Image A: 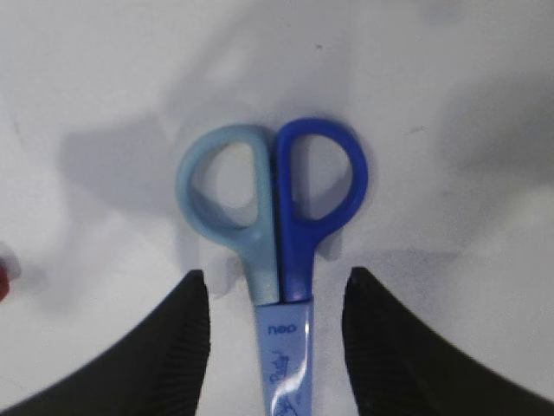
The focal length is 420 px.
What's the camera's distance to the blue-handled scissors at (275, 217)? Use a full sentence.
The blue-handled scissors at (275, 217) appear at a camera distance of 11.9 centimeters.
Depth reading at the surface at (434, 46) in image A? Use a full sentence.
The distance from the camera to the surface at (434, 46) in image A is 11.0 centimeters.
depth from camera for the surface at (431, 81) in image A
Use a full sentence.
The distance from the camera to the surface at (431, 81) in image A is 11.3 centimeters.
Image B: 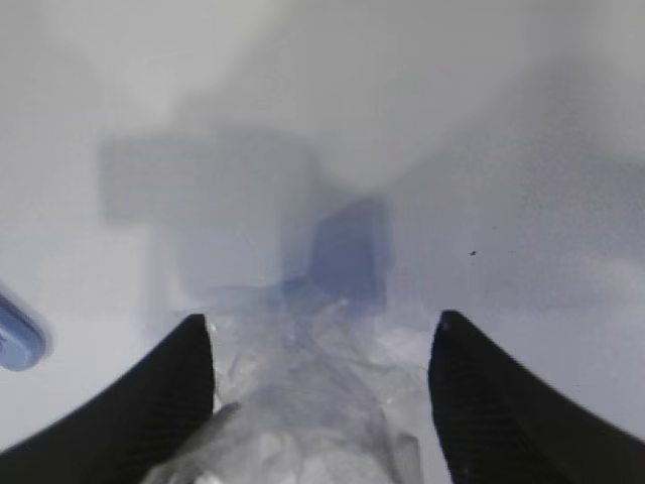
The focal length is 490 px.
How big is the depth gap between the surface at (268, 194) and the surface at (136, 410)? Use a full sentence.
The range offset of the surface at (268, 194) beyond the surface at (136, 410) is 6.2 centimeters.
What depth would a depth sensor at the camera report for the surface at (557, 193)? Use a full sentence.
The camera is separated from the surface at (557, 193) by 13.2 centimeters.
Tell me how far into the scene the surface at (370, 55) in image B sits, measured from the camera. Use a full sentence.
The depth of the surface at (370, 55) in image B is 13.0 centimeters.
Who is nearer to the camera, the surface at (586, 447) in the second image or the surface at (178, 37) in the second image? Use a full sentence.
Checking the surface at (586, 447) in the second image against the surface at (178, 37) in the second image, the one with less depth is the surface at (586, 447) in the second image.
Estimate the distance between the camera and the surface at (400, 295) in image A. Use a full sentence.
Looking through the camera, the surface at (400, 295) in image A is about 13.6 centimeters away.
